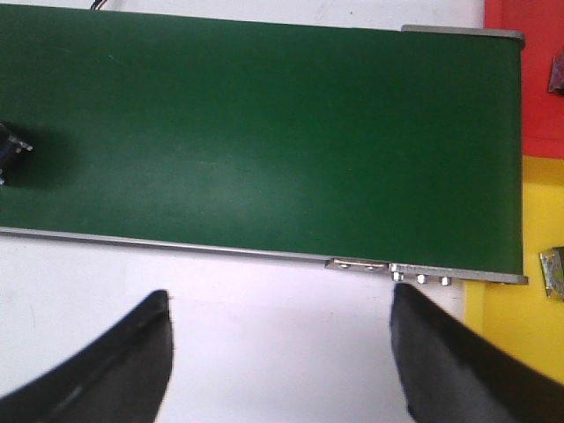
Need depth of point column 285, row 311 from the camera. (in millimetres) about 319 mm
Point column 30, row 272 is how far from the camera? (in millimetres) about 330 mm
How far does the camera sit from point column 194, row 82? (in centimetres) about 27.8 cm
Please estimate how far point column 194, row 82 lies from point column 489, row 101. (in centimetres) about 18.5 cm
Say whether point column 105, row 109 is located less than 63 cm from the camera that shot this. yes
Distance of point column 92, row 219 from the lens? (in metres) about 0.263 m
